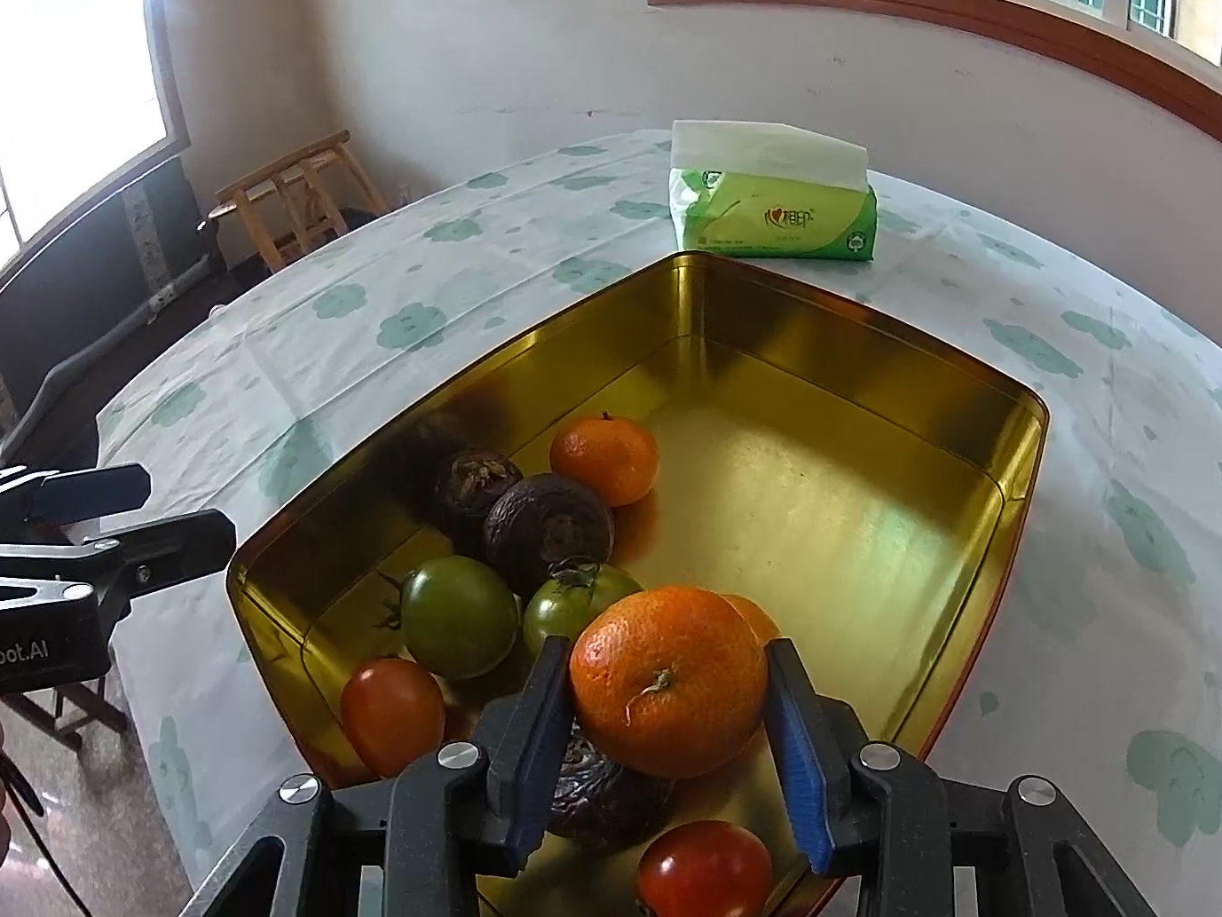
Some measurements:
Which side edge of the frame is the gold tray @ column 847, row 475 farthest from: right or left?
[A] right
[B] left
[B]
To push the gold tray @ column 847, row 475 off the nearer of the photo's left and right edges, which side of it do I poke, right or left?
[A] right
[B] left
[B]
